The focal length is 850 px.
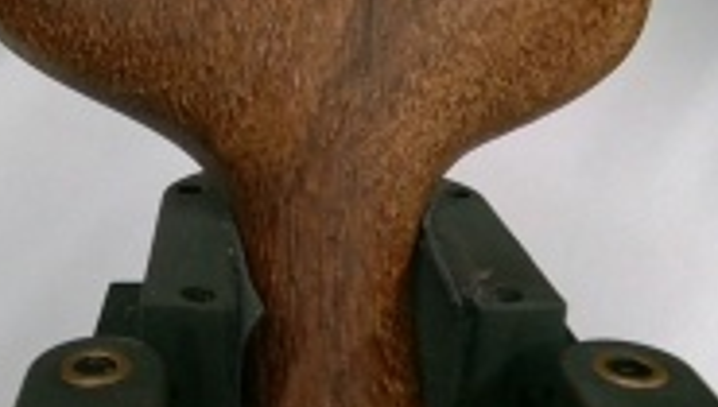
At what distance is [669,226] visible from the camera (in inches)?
11.05

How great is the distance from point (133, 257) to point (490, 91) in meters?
0.160

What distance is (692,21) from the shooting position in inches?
13.21

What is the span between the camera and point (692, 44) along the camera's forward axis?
1.078ft

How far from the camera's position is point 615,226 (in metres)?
0.275

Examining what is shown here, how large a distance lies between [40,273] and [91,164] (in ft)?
0.124

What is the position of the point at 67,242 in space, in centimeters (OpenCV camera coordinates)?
(-8.1, 1.1, 22.5)

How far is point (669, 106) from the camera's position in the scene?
0.309 metres

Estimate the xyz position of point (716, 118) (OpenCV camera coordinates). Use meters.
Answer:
(0.123, -0.029, 0.311)

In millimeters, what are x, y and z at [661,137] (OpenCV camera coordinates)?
(101, -22, 300)

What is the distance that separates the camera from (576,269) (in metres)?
0.263

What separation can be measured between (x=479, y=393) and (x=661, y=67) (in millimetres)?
268

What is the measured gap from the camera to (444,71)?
0.088 metres

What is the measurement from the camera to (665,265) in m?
0.272

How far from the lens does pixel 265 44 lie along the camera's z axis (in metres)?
0.084
